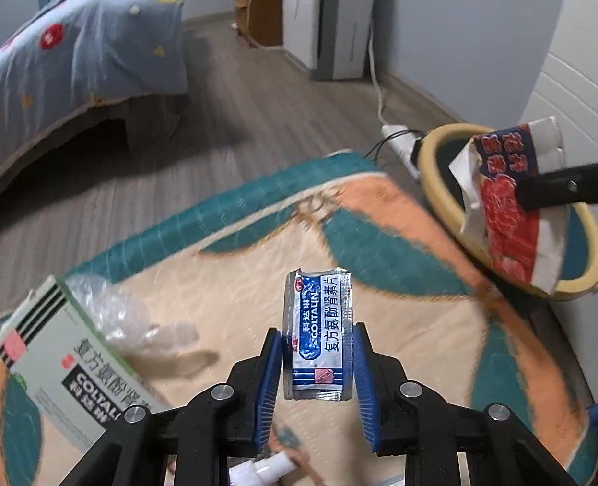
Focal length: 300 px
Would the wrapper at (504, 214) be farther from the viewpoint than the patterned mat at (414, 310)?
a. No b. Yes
a.
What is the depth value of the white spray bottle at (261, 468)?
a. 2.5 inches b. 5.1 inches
b.
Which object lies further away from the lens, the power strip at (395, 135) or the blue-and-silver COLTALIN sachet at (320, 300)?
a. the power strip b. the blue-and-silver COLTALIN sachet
a.
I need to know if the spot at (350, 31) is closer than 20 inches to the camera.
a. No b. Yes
a.
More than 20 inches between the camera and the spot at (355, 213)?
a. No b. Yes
a.
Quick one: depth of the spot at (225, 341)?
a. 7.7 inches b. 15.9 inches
a.
